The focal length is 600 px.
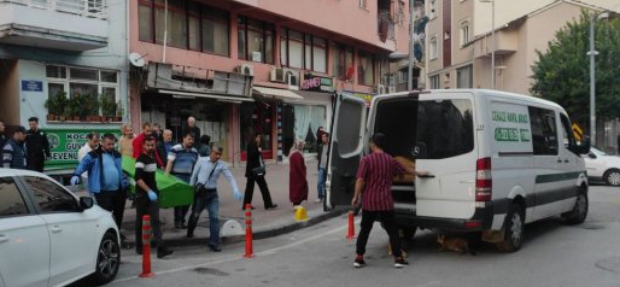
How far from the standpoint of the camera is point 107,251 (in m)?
6.98

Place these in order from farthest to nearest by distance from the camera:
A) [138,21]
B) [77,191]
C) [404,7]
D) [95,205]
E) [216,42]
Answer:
[404,7] → [216,42] → [138,21] → [77,191] → [95,205]

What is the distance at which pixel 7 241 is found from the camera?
16.1ft

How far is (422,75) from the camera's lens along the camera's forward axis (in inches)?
2106

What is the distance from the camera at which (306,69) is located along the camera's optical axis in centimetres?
2766

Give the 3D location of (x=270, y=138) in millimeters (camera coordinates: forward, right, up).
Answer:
(25661, -1693, 232)

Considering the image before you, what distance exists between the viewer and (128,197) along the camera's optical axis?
10828mm

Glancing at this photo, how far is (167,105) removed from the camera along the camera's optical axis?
20299mm

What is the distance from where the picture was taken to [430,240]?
9.69 metres

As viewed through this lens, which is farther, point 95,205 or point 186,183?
point 186,183

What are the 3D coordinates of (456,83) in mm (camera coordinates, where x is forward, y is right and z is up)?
(45676, 11078, 4510)

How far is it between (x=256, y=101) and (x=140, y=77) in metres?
6.72

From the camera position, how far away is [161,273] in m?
7.51

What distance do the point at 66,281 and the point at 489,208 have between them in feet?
17.1

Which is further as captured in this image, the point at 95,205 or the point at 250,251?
the point at 250,251

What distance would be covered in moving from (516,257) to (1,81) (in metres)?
13.6

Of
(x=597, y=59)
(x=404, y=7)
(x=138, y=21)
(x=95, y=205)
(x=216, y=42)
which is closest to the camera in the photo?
(x=95, y=205)

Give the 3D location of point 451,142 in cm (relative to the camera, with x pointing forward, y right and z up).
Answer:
(814, 191, 1)

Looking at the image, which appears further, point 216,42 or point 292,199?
point 216,42

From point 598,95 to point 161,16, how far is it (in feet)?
72.8

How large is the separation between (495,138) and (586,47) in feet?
84.7

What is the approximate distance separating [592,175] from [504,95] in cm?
1367

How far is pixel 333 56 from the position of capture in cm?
2999
